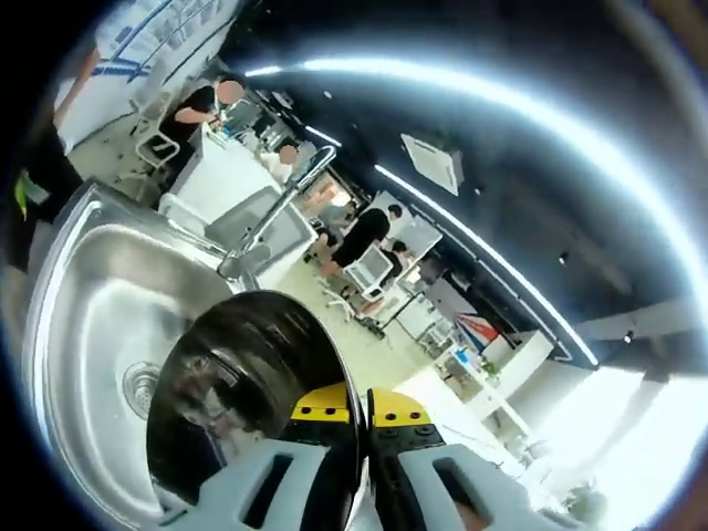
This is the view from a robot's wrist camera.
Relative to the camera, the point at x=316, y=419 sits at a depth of 7.3cm.
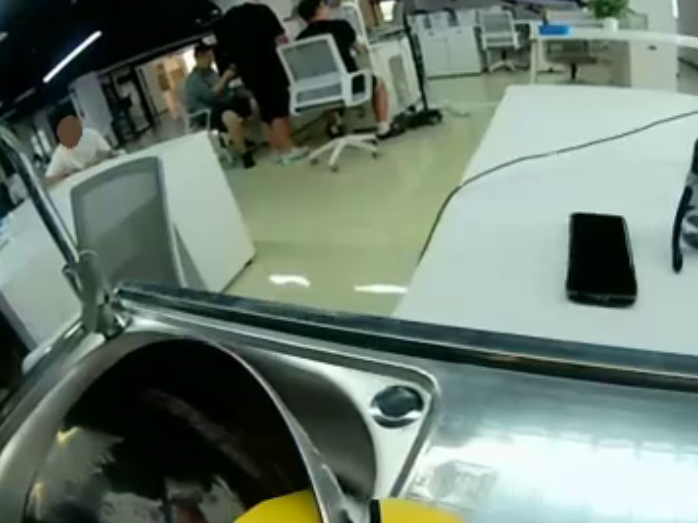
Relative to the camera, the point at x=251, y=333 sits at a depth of 38.7cm.
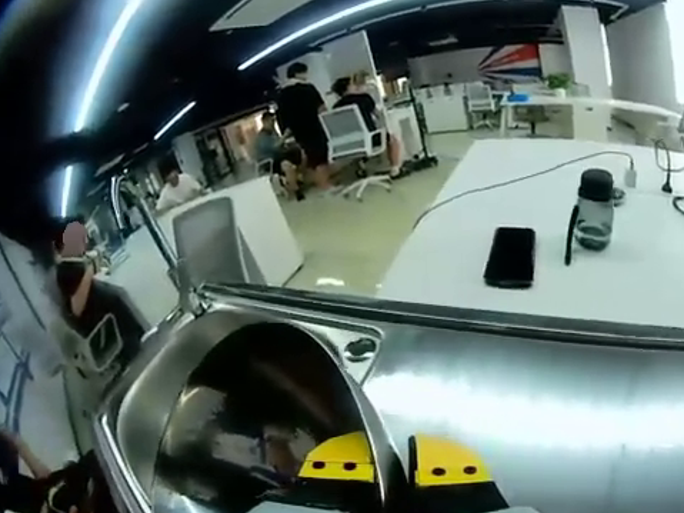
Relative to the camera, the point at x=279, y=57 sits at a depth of 412.8cm.
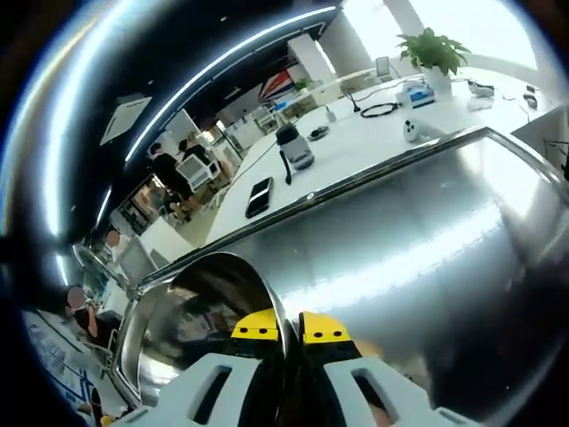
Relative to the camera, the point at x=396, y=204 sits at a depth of 21.6cm.
